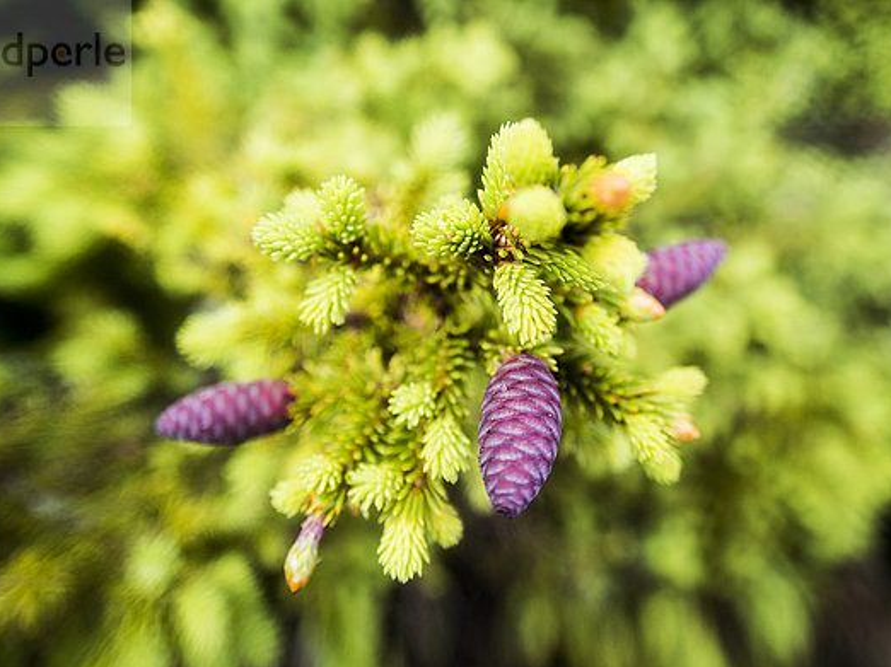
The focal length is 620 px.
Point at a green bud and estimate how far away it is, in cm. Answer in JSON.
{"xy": [451, 231], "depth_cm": 14.7}
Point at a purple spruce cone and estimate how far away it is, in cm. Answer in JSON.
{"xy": [518, 432], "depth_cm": 13.8}
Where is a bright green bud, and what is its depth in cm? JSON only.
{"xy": [516, 162], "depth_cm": 14.7}
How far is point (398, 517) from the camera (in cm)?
15.4
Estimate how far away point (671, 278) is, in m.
0.176
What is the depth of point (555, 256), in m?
0.148
